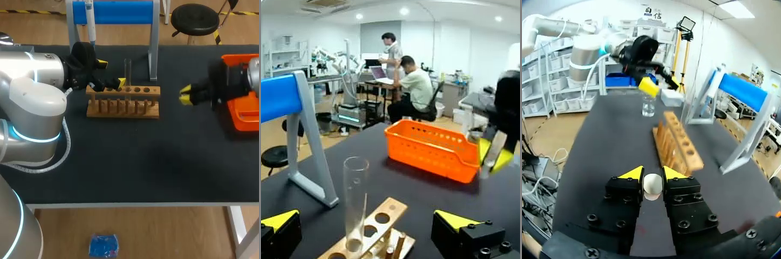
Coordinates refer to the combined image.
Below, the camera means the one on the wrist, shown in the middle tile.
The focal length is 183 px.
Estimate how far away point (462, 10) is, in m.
2.78
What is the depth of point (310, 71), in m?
4.76
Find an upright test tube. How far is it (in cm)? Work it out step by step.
Pixel: (355, 199)
Edges: (344, 204), (366, 204)
Apparent size = 366 - 344 = 22 px
Real size ≈ 1.9 cm
Distance from the camera = focal length × real size / apparent size = 183 × 1.9 / 22 = 15.8 cm
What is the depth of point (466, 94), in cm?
381.9
